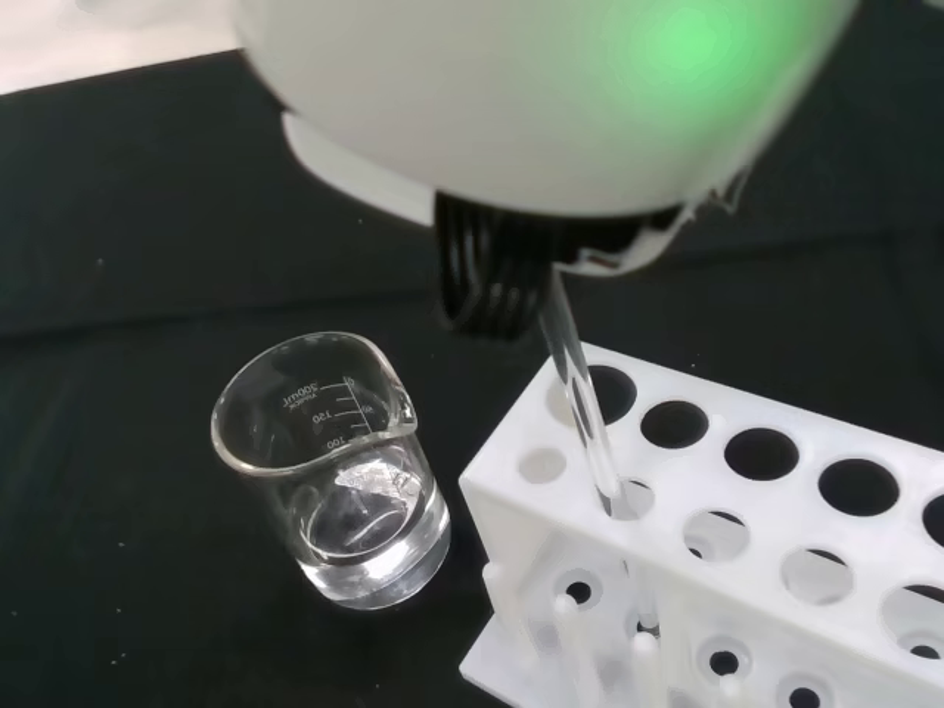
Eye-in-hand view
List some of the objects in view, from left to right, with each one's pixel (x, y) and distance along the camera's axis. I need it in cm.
1. glass beaker: [323, 427], 37.5 cm
2. white test tube rack: [775, 555], 25.6 cm

